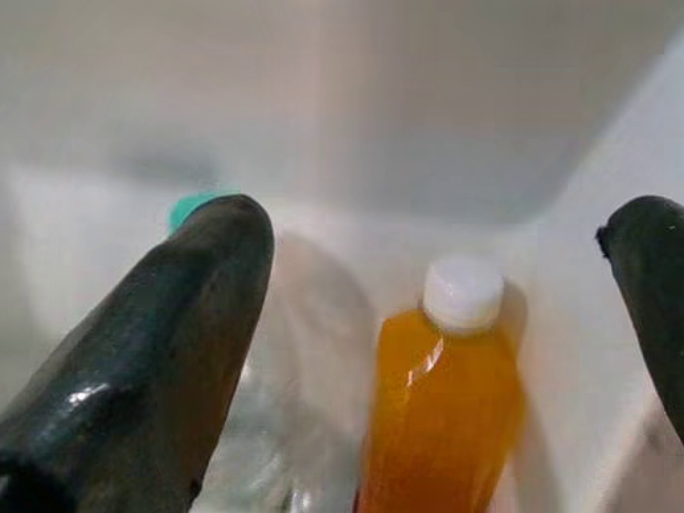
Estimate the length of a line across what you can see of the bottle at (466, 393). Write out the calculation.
Actual span ≈ 6.1 cm
Endpoints: (376, 382), (523, 401)
Span in pixels = sqrt((523 - 376)^2 + (401 - 382)^2) = 148 px
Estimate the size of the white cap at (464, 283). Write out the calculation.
Actual span ≈ 3.0 cm
Endpoints: (458, 331), (468, 255)
Span in pixels = sqrt((468 - 458)^2 + (331 - 255)^2) = 77 px
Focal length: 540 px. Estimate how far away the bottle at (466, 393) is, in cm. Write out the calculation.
Distance from the camera = focal length * actual span / span in pixels = 540 * 6.1 / 148 = 22.3 cm
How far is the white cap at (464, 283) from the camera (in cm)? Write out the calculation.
Distance from the camera = focal length * actual span / span in pixels = 540 * 3.0 / 77 = 21.0 cm
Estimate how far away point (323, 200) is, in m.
0.233
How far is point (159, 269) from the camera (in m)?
0.069
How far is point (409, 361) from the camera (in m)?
0.216
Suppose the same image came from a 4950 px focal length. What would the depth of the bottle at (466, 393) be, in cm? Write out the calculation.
Distance from the camera = focal length * actual span / span in pixels = 4950 * 6.1 / 148 = 204.0 cm
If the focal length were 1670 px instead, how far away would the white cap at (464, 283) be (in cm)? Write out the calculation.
Distance from the camera = focal length * actual span / span in pixels = 1670 * 3.0 / 77 = 65.1 cm
